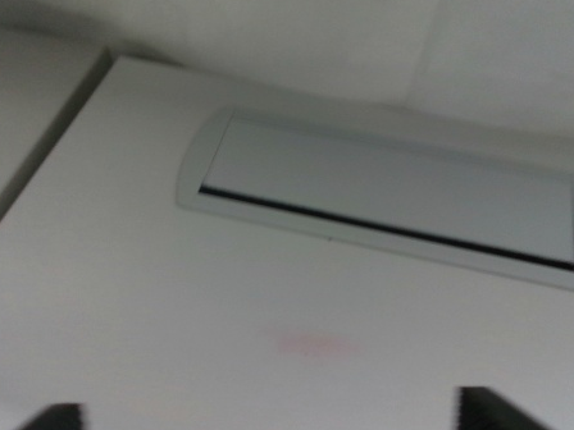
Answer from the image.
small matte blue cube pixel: small matte blue cube not visible
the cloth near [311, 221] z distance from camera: cloth not visible
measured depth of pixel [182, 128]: 0.526 meters
